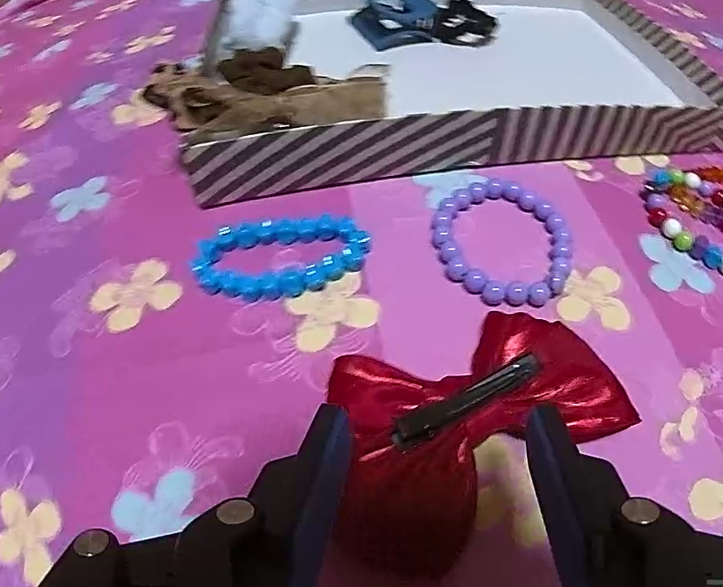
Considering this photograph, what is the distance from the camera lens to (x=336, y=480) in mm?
103

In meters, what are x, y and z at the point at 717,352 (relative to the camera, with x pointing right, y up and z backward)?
(0.151, -0.026, -0.174)

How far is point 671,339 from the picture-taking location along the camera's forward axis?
180 mm

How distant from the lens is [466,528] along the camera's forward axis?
0.139 metres

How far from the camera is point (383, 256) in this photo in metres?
0.214

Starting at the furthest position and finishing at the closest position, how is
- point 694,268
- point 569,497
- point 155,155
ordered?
point 155,155
point 694,268
point 569,497

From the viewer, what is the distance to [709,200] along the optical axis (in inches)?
8.74

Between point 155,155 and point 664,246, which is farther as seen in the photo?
point 155,155

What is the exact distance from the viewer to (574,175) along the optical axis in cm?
24.3

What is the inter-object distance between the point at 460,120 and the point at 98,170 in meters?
0.211

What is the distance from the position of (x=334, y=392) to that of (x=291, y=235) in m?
0.080

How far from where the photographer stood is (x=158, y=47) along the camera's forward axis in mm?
365

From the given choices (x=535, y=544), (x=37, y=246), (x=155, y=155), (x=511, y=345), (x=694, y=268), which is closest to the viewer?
(x=535, y=544)

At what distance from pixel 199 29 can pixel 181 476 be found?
372 millimetres

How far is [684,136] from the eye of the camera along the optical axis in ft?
0.792

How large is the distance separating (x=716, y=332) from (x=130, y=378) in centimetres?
24.9

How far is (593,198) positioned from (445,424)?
0.502 ft

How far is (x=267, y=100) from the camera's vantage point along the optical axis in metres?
0.232

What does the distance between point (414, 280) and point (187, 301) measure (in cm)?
9.7

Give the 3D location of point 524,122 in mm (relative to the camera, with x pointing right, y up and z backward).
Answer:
(77, 83, -223)

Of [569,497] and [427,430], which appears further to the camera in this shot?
[427,430]

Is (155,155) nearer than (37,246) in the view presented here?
No

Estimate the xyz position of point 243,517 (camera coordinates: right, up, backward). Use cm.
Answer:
(-2.1, -3.8, -7.8)
